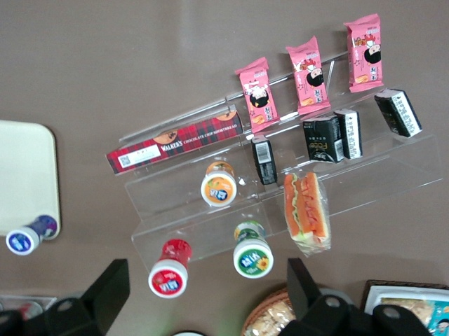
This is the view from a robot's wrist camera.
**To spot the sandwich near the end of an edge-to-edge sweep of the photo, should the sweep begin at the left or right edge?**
left

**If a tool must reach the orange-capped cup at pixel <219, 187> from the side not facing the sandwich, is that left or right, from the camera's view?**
left

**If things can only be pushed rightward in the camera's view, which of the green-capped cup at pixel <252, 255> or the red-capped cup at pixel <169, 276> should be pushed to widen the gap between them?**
the green-capped cup

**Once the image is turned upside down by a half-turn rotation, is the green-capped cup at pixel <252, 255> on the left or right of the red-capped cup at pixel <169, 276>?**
left

